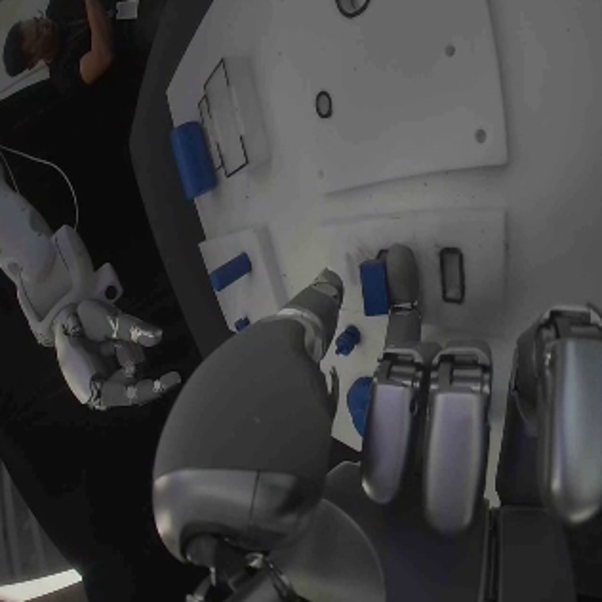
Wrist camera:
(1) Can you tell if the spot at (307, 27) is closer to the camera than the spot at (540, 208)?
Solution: no
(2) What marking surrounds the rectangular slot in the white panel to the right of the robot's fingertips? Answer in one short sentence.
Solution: The slot has a dark outline around it.
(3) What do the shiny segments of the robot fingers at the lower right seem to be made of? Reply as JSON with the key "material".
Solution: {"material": "metal"}
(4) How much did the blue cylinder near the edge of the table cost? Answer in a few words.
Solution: Can't tell from the photo.
